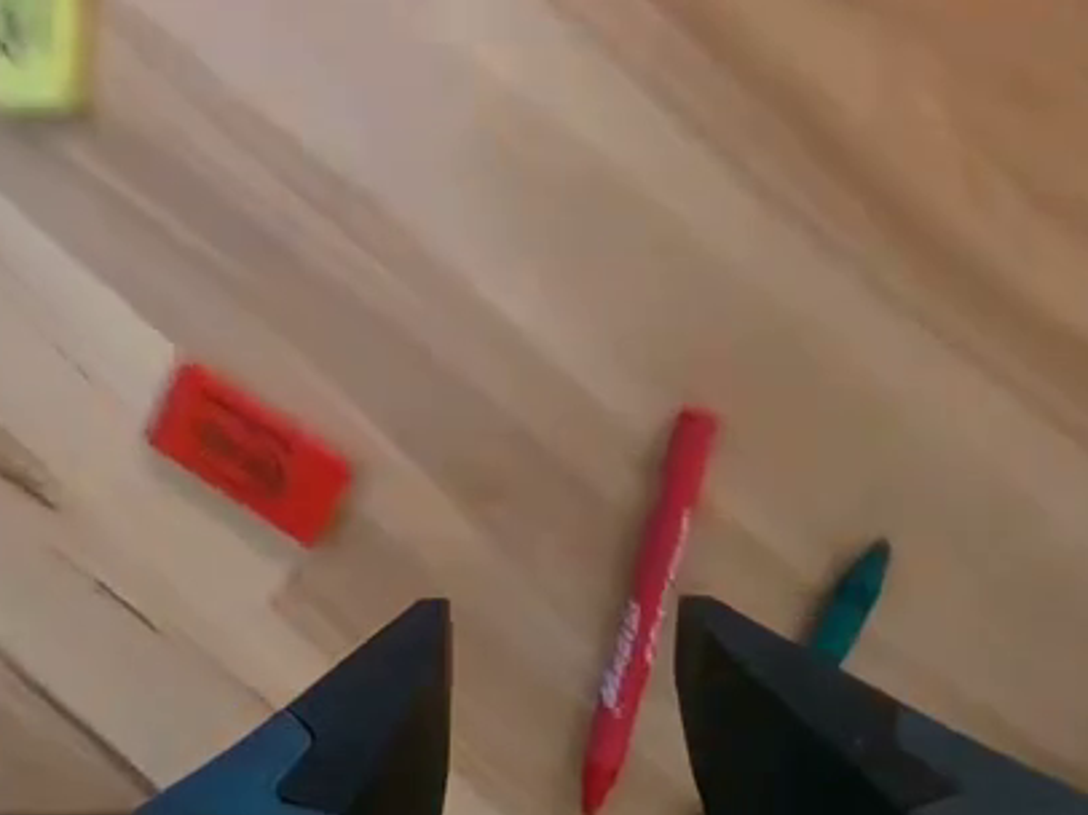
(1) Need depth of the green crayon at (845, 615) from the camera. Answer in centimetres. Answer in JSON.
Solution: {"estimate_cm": 16.6}
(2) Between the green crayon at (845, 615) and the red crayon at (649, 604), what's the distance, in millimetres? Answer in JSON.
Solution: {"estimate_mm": 37}
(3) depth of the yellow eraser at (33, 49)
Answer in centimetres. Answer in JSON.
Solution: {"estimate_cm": 19.2}
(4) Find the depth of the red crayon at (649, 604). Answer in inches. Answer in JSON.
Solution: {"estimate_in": 6.9}
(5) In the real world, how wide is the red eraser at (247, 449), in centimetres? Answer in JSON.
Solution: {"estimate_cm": 2.3}
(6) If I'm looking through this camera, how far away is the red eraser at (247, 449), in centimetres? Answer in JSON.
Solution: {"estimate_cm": 19.1}
